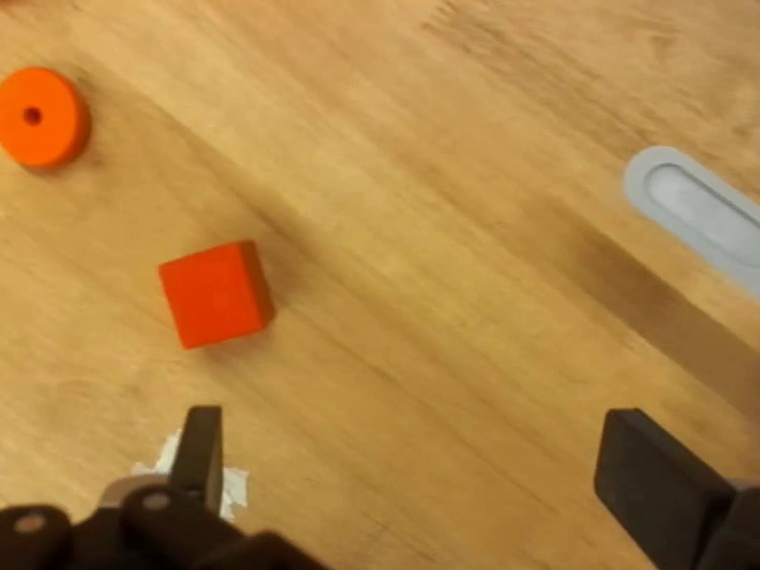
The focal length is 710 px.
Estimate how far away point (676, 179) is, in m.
0.200
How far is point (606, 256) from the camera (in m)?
0.258
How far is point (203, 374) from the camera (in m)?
0.291
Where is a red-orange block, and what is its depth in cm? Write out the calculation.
Location: (214, 295)
Opposite edges: (204, 250), (231, 338)
Size in the image = √((231 − 204)² + (338 − 250)²) = 92 px
Actual size ≈ 3.3 cm
Distance from the camera = focal length × actual size ÷ size in the image = 710 × 3.3 ÷ 92 = 25.5 cm
